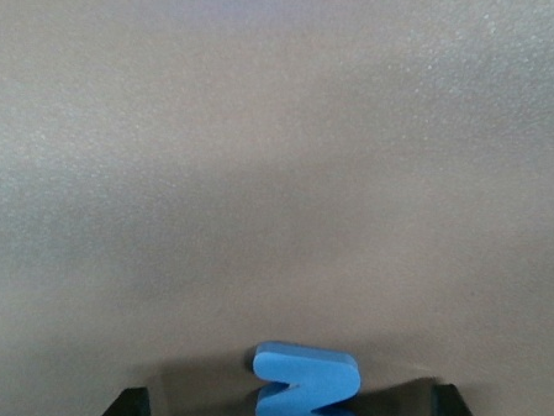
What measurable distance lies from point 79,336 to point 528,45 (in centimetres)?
15.6

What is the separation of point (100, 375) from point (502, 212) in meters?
0.132

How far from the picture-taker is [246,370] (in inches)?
5.82

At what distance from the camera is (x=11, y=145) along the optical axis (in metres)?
0.144

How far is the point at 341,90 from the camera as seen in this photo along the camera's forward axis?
13.2cm

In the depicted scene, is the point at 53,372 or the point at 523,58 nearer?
the point at 523,58

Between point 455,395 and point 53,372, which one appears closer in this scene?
point 455,395

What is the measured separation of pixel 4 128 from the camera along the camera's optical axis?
0.144 m

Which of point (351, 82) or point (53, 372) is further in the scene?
point (53, 372)

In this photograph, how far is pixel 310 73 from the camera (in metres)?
0.132

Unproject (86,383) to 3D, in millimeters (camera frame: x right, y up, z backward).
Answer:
(-59, -55, -154)

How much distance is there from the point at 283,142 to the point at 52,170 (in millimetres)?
67

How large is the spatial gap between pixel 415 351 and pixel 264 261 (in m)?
0.054

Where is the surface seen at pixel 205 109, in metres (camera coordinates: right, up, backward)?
(-0.020, 0.028, -0.137)

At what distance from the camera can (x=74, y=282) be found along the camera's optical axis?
14.9 cm

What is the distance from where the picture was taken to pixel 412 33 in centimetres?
12.8

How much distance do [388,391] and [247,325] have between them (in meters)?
0.048

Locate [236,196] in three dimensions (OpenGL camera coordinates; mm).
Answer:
(-11, 3, -140)

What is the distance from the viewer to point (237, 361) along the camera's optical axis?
14.8cm

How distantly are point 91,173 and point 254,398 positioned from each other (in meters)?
0.083

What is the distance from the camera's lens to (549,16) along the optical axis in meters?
0.123
